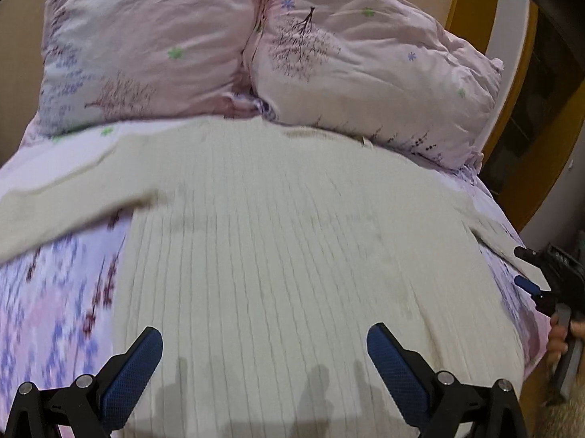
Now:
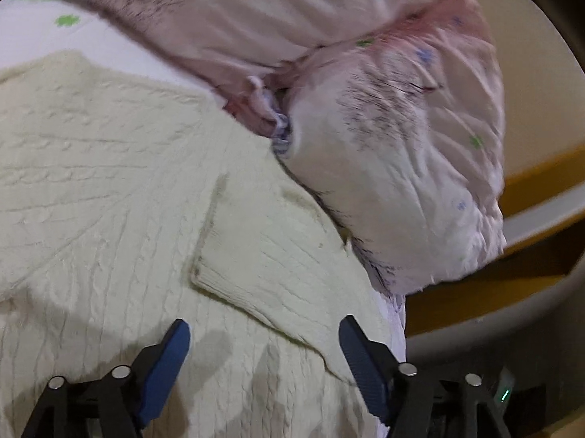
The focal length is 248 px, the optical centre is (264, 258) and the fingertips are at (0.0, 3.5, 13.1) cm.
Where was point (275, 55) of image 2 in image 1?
[224, 75]
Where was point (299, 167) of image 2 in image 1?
[288, 117]
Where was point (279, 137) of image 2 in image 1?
[265, 111]
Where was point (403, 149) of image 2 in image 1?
[330, 58]
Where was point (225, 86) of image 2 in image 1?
[216, 109]
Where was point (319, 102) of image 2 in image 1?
[265, 77]
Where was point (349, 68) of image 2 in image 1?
[264, 47]
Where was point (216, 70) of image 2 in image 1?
[203, 104]
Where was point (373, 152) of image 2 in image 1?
[316, 75]
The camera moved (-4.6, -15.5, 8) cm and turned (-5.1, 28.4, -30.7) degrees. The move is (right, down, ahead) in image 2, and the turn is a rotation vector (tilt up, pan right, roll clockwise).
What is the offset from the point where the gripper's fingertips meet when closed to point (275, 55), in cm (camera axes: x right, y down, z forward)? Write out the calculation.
In image 1: (224, 75)
Lens distortion: too large to triangulate
Depth ≈ 19.4 cm
Right of the camera ≈ 1.1 cm
Down from the camera ≈ -21.3 cm
Offset = (right, down, depth) - fingertips = (1.1, -21.3, 19.4) - (0.0, 3.5, 13.1) = (1.1, -24.8, 6.3) cm
Is that point where the fingertips would close? no
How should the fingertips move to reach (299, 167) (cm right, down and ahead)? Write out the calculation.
In image 1: (288, 117)
Lens distortion: too large to triangulate
Depth ≈ 27.5 cm
Right of the camera ≈ 4.1 cm
Down from the camera ≈ -10.8 cm
Offset = (right, down, depth) - fingertips = (4.1, -10.8, 27.5) - (0.0, 3.5, 13.1) = (4.1, -14.3, 14.4) cm
Is that point where the fingertips would close? no
